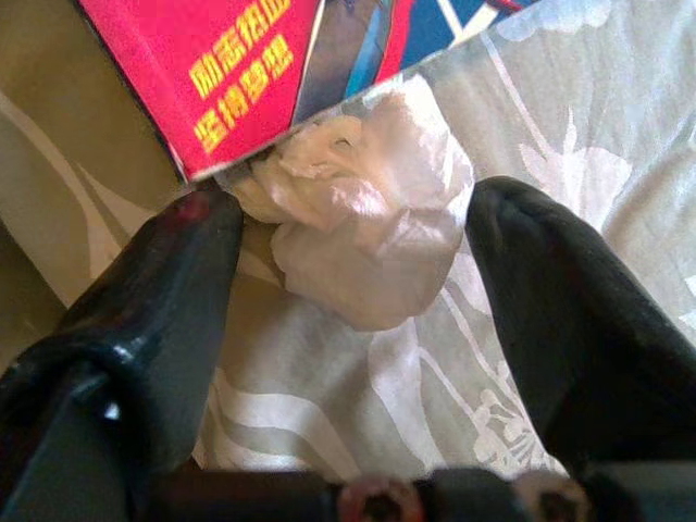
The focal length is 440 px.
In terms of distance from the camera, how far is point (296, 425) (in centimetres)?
11.8

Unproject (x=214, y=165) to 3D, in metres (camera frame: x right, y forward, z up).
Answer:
(-0.025, 0.082, 0.018)

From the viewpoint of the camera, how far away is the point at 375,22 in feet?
0.284

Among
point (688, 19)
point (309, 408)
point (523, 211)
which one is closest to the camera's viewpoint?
point (523, 211)

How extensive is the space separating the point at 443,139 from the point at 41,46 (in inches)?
3.16

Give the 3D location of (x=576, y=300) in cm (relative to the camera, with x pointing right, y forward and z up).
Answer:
(3.3, 6.2, -0.6)

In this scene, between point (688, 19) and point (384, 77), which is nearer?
point (384, 77)

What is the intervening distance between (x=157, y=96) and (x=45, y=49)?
2.9 cm

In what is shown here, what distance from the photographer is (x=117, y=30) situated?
0.237 ft

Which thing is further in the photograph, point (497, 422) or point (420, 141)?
point (497, 422)

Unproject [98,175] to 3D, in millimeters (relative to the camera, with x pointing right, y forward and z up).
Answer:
(-55, 96, 18)

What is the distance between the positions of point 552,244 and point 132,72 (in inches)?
2.96

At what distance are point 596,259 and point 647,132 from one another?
10.6cm

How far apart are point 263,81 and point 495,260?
0.057 m

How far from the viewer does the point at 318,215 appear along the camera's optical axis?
0.091 m

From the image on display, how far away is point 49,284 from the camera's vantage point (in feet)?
0.366

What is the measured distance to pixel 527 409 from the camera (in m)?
0.077

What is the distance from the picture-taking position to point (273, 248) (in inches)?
3.99

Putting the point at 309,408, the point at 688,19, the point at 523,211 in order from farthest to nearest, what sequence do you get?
1. the point at 688,19
2. the point at 309,408
3. the point at 523,211

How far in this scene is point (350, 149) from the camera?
0.090 metres

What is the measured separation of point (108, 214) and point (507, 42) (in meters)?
0.111

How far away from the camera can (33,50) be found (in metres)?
0.084

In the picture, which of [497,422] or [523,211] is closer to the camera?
[523,211]
